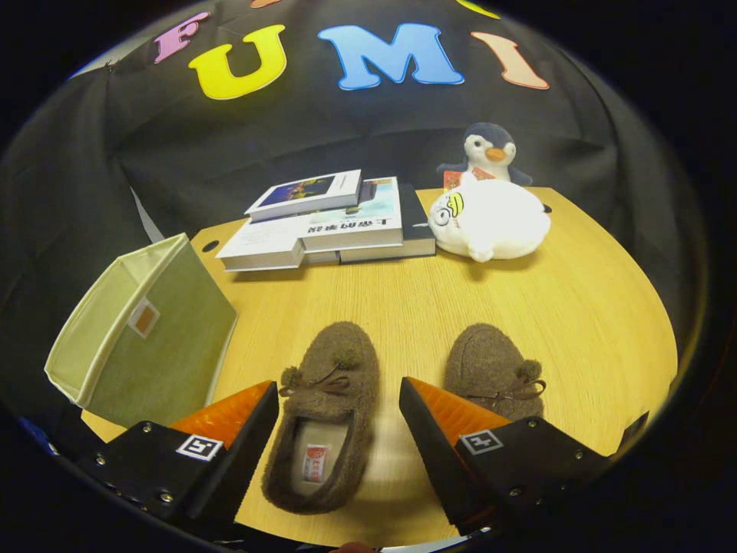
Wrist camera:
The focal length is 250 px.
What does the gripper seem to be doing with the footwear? It seems to be handling or arranging a pair of brown slippers on the table.
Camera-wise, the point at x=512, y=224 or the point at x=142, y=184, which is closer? The point at x=512, y=224.
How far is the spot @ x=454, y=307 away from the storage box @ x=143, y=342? About 36.8 cm.
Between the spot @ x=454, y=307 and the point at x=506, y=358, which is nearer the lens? The point at x=506, y=358.
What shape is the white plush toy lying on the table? Rounded and plump
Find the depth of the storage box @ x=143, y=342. About 16.9 cm.
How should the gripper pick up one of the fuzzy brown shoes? Gently pinch it by its sides
